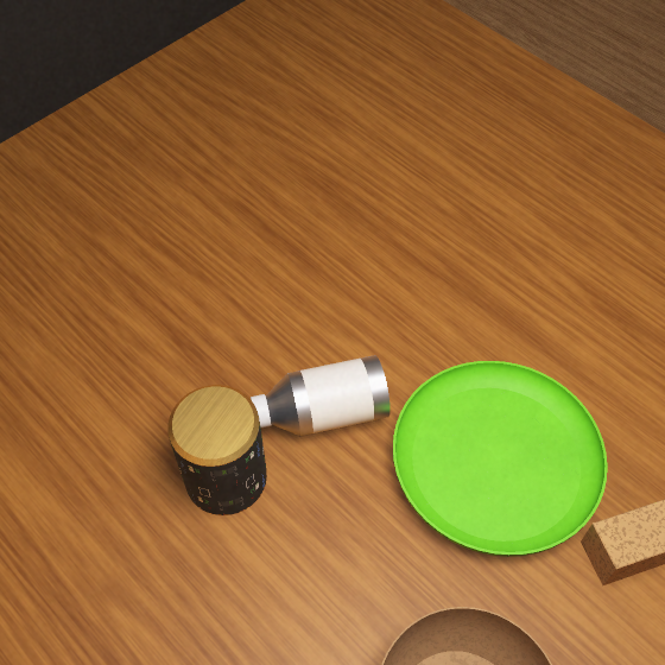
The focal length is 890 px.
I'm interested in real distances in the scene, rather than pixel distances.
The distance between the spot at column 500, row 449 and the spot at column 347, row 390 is 6 inches.
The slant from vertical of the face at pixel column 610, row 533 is 90 degrees.
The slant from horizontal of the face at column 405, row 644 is 79 degrees.
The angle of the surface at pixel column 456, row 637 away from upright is 21 degrees.
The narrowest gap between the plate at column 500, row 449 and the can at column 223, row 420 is 4 inches.
